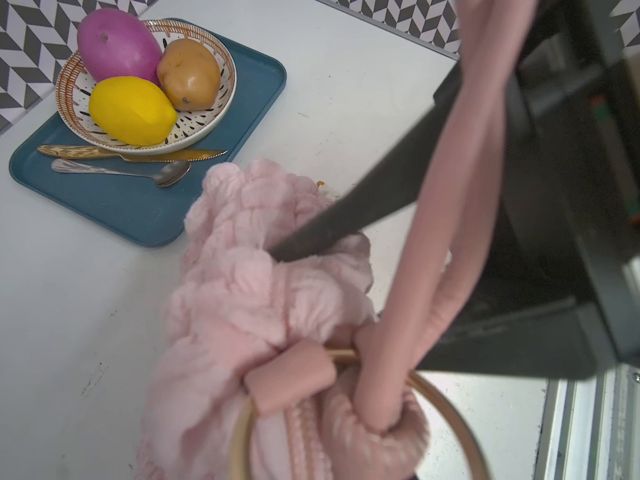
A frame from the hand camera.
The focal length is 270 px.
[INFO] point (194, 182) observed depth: 32.0 cm
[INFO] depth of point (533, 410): 27.1 cm
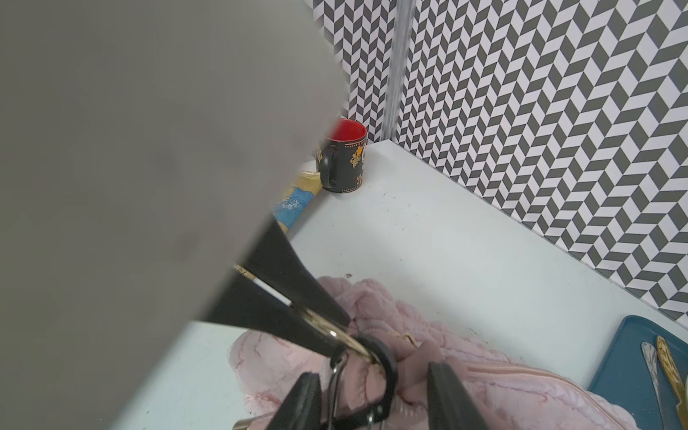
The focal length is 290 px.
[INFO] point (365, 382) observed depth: 11.5 cm
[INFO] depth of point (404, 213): 57.3 cm
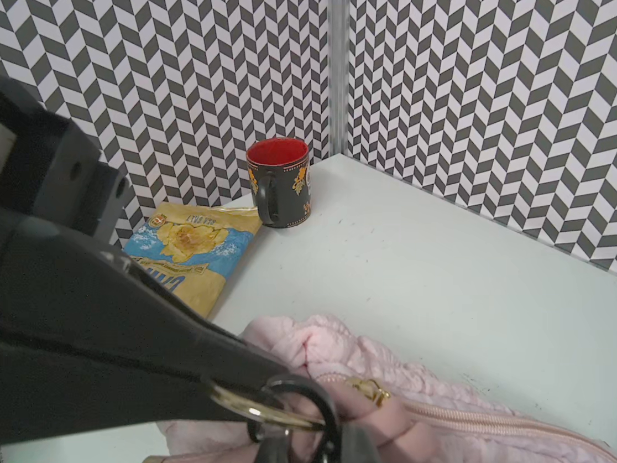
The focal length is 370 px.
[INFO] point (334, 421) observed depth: 10.7 cm
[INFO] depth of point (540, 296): 50.6 cm
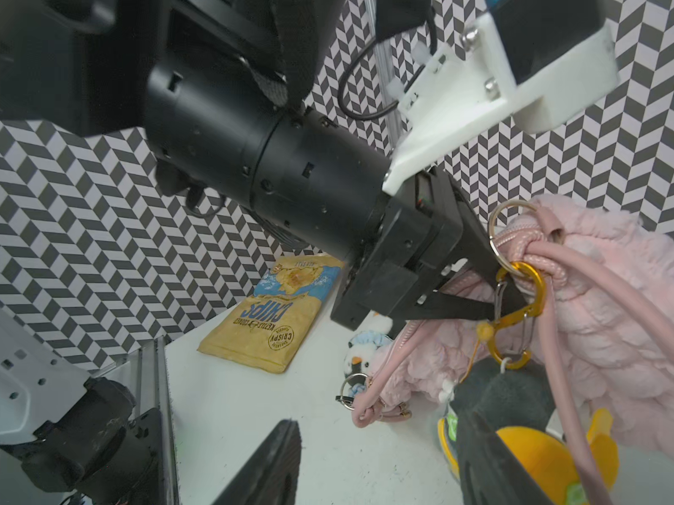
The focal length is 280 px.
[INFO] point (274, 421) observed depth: 36.6 cm
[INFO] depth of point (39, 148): 44.7 cm
